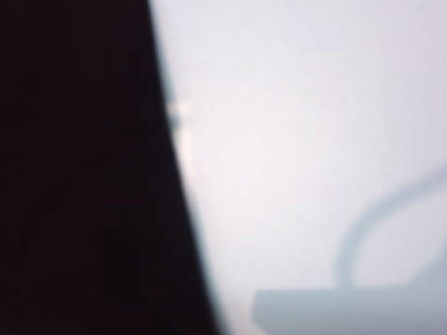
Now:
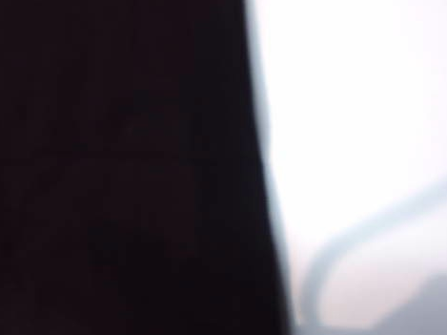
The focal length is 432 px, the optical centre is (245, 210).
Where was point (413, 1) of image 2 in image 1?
[264, 36]
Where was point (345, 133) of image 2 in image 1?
[237, 128]
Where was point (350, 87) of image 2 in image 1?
[235, 96]
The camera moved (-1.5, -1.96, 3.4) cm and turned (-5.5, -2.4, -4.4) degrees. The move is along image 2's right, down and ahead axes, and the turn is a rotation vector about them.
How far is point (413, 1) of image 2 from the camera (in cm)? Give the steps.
Same point in image 1: (264, 36)
Lens distortion: small
Without the rotation = (264, 36) rotated by (5.5, 2.4, 4.4) degrees = (299, -12)
Shift in x = 299 - 413 = -114 px
Pixels from centre = 299 - 245 = 54 px
Depth = (focal length * move right - pixels from centre * move ahead) / shift = (432 * (-1.5) - 54 * 3.4) / (-114) = (-648 - 183.6) / (-114) = -831.6 / (-114) = 7.3 cm
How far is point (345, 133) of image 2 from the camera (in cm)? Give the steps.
Same point in image 1: (237, 128)
Lens distortion: small
Without the rotation = (237, 128) rotated by (5.5, 2.4, 4.4) degrees = (263, 84)
Shift in x = 263 - 345 = -82 px
Pixels from centre = 263 - 245 = 18 px
Depth = (focal length * move right - pixels from centre * move ahead) / shift = (432 * (-1.5) - 18 * 3.4) / (-82) = (-648 - 61.2) / (-82) = -709.2 / (-82) = 8.6 cm
